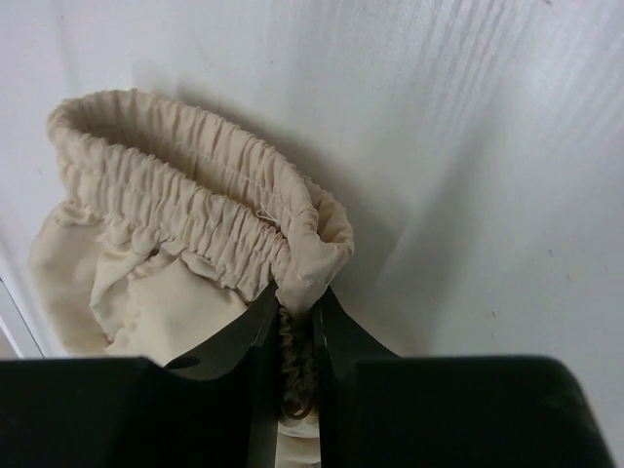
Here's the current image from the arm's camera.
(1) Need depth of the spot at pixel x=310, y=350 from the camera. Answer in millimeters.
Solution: 117 mm
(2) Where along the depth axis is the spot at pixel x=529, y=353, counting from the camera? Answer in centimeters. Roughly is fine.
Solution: 12 cm
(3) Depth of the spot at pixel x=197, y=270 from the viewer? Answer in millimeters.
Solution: 152 mm
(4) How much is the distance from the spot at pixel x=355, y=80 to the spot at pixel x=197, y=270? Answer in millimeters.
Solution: 92 mm
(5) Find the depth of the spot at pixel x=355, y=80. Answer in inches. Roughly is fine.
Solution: 4 in
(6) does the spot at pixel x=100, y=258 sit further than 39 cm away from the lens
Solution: no
